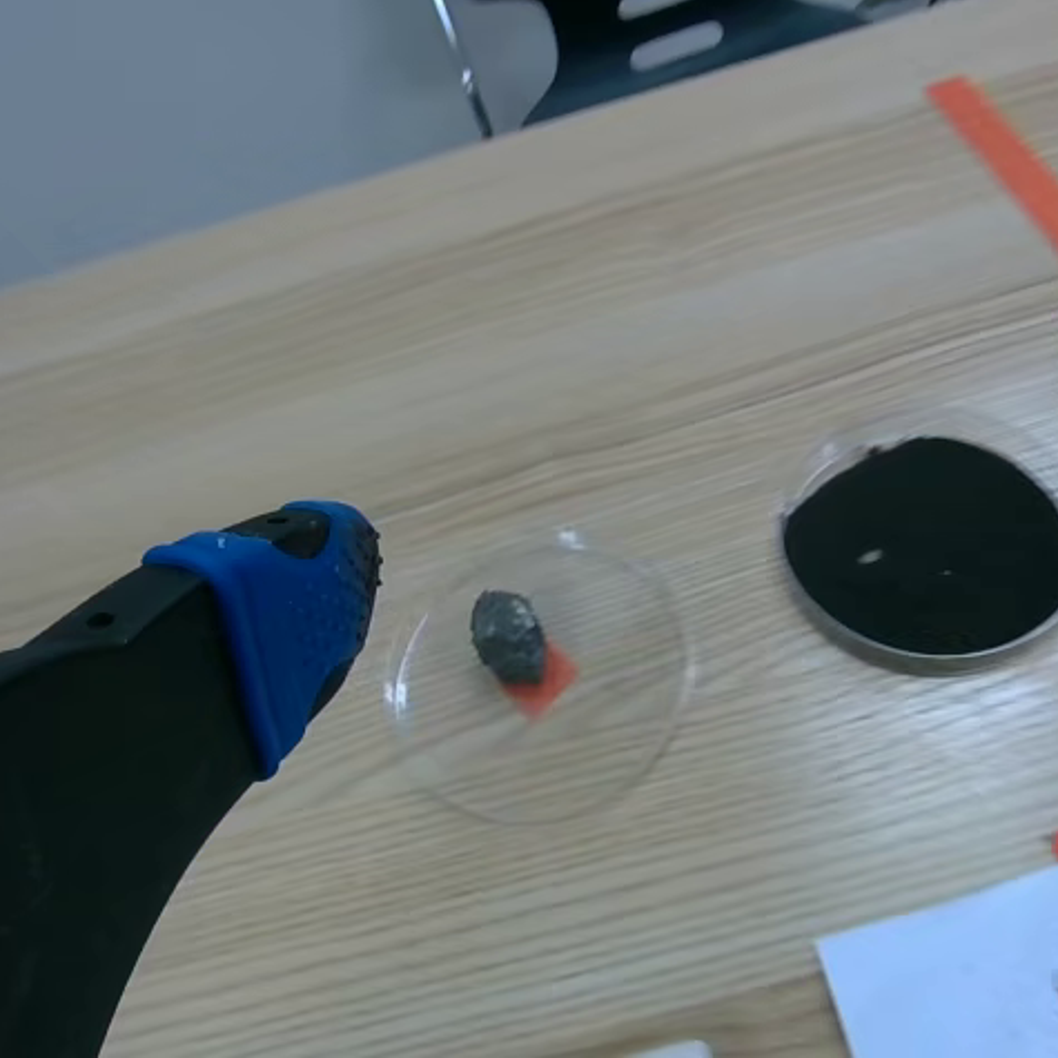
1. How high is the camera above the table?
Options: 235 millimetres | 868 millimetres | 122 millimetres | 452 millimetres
235 millimetres
